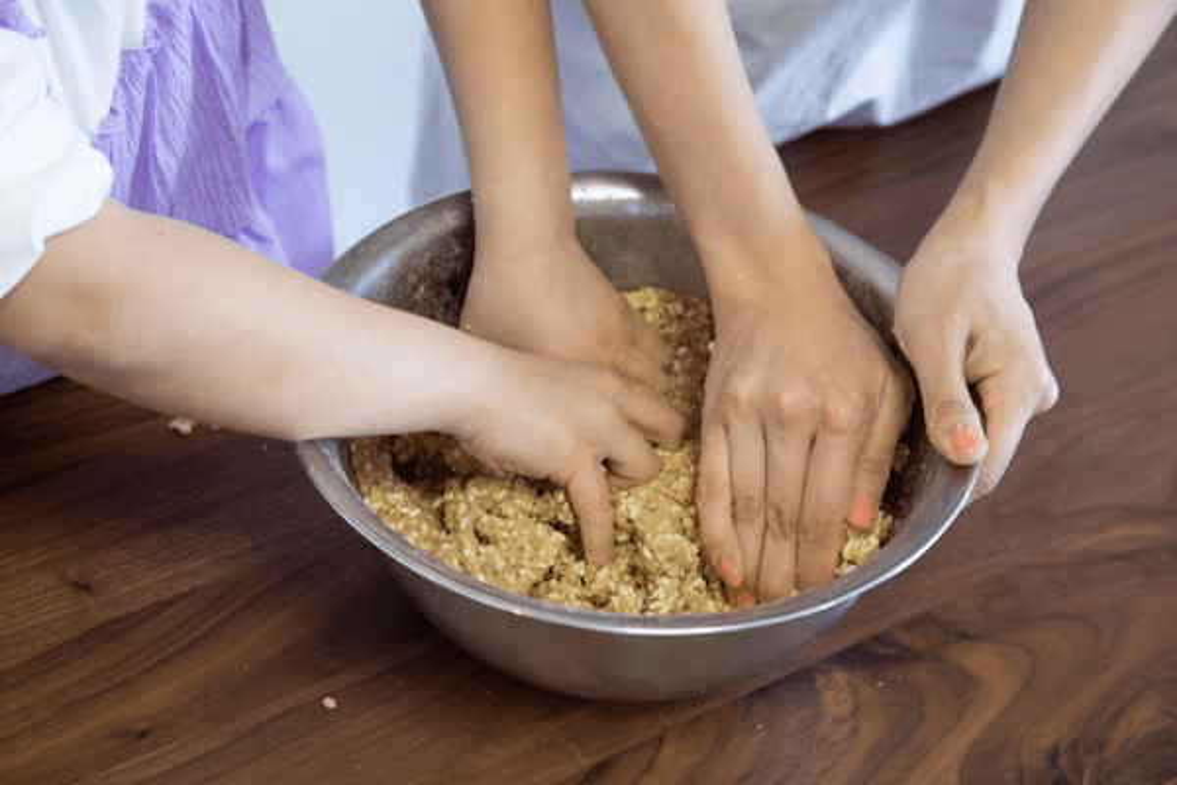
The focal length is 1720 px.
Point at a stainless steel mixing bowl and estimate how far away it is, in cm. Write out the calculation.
Position in the image: (587, 634)
Edges: (381, 228), (799, 646)
Span in pixels = √((799 - 381)² + (646 - 228)²) = 591 px
Actual span ≈ 27.0 cm
Depth = focal length · actual span / span in pixels = 1720 · 27.0 / 591 = 78.6 cm
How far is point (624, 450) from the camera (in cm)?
89.0
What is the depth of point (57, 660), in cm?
85.4
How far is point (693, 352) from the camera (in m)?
0.97
